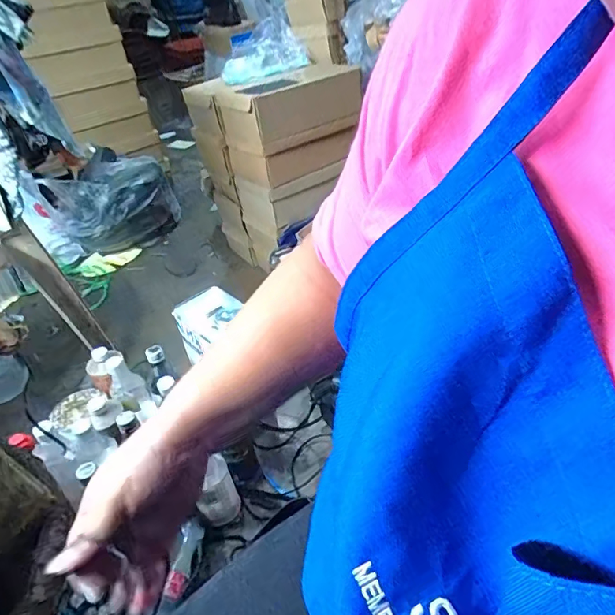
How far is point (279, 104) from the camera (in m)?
1.110
